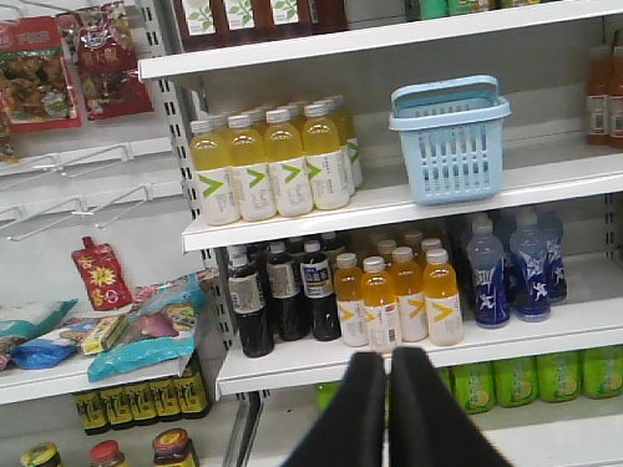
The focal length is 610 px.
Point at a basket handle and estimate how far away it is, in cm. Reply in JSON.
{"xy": [469, 81], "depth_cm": 96.9}
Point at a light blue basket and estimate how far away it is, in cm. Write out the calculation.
Pixel: (446, 120)
Endpoints: (402, 148), (501, 133)
Span in pixels = √((501 − 402)² + (148 − 133)²) = 100 px
Actual span ≈ 16.1 cm
Distance from the camera = focal length × actual span / span in pixels = 610 × 16.1 / 100 = 98.2 cm
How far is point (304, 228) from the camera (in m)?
1.077
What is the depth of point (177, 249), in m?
1.440
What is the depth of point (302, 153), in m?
1.064
